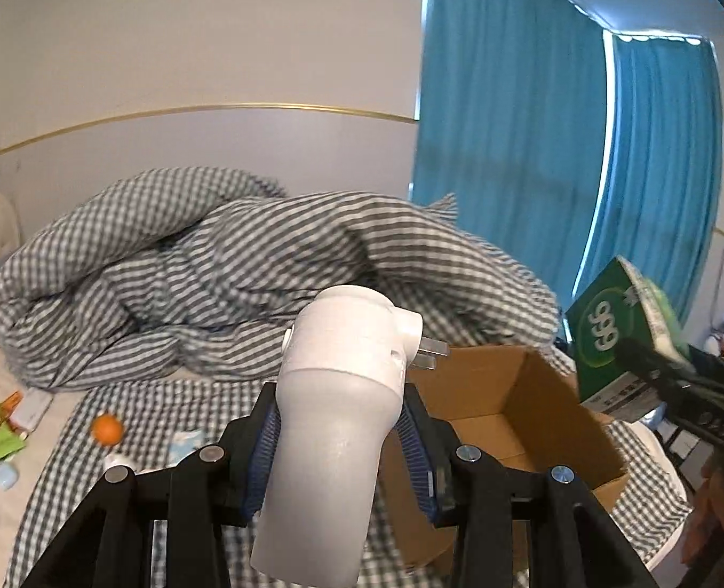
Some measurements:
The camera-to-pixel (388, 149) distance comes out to 1.364 metres.
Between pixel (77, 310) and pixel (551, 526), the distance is 0.683 metres.
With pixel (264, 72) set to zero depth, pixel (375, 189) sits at 0.344 metres.
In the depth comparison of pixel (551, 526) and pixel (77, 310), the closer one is pixel (551, 526).
